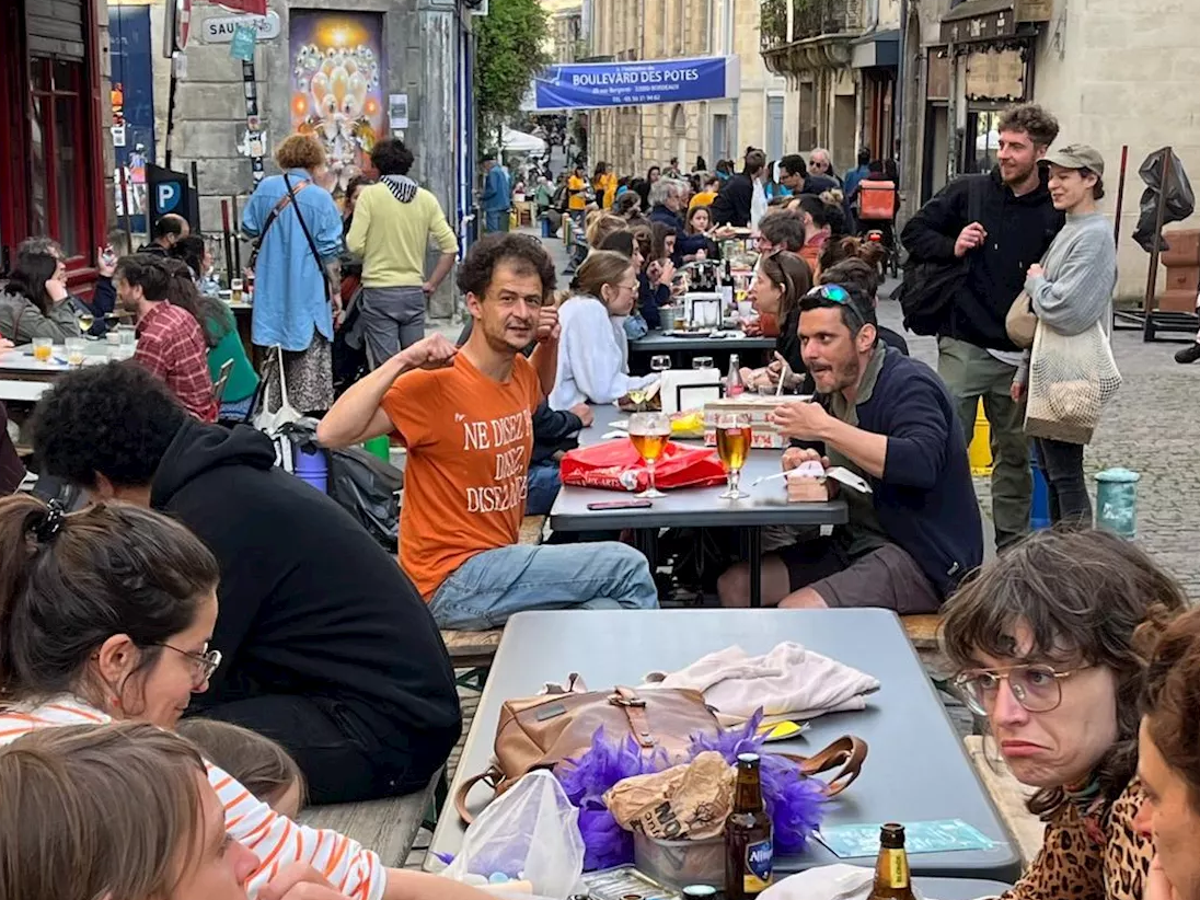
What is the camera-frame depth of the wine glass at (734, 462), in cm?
676.2
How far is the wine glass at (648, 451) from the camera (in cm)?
748.4
